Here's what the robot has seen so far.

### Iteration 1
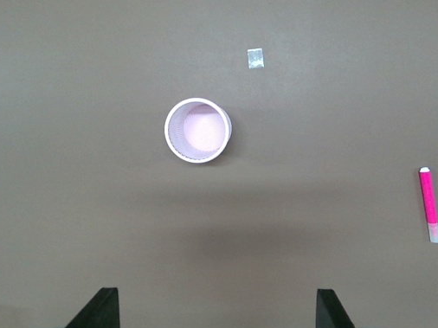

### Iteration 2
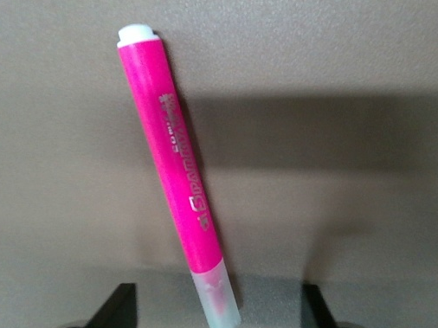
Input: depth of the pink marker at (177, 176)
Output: 13.0 centimeters
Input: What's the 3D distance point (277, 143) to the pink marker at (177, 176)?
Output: 4.1 centimeters
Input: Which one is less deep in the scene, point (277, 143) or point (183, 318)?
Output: Point (277, 143)
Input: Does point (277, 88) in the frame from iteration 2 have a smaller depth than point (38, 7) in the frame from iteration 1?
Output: Yes
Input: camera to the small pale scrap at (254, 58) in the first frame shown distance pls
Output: 54.0 centimeters
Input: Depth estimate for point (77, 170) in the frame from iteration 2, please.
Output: 15.2 centimeters
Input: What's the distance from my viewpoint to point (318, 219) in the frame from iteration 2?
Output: 13.7 centimeters
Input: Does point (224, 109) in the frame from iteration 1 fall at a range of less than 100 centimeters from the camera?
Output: Yes
